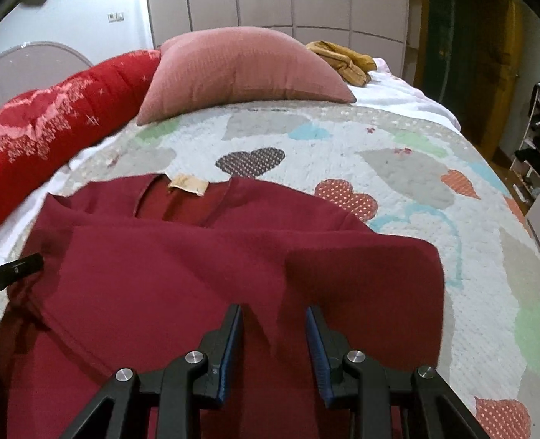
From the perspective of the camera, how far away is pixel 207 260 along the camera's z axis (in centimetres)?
14.5

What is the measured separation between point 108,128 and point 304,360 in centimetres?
57.8

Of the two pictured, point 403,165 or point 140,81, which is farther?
point 140,81

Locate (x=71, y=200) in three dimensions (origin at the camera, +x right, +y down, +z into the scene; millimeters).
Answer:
(-267, -38, 237)

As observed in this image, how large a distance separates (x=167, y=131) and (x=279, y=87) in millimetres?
216

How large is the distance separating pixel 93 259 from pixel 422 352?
0.242 m

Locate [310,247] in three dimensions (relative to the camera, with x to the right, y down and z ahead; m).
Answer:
(0.023, 0.016, 0.136)

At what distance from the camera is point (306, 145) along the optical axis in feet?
0.937

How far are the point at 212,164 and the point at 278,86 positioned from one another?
0.239 metres

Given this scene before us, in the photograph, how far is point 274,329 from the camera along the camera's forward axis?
115 millimetres

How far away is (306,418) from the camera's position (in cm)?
8.2

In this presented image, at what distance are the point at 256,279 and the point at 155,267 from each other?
0.237 ft

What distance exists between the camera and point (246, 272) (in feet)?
0.450

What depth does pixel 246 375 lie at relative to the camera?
0.098 m

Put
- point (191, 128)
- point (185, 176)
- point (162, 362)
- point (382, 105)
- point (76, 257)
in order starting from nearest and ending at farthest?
point (162, 362), point (76, 257), point (185, 176), point (191, 128), point (382, 105)

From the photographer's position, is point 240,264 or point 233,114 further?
point 233,114

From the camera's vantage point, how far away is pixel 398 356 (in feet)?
0.309

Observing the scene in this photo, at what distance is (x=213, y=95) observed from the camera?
37.3 centimetres

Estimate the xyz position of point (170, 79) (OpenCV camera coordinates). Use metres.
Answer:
(-0.169, -0.250, 0.335)

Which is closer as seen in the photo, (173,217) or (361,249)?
(361,249)

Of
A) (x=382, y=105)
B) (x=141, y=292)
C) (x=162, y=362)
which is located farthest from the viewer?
(x=382, y=105)

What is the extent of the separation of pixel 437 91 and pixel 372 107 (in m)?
2.682

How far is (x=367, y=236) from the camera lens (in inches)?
5.32
